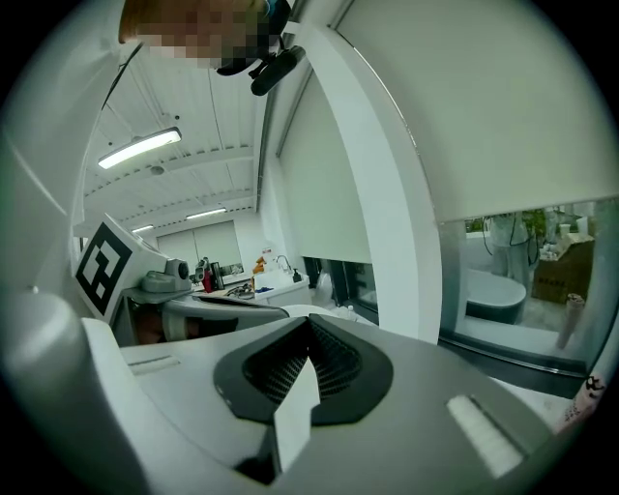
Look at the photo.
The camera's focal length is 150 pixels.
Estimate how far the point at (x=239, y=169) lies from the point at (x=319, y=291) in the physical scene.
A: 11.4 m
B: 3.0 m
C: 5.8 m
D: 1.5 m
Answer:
B
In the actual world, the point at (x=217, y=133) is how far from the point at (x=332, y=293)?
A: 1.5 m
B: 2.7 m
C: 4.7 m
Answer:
B
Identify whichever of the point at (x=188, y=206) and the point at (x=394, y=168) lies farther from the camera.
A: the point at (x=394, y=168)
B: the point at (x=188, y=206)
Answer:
B
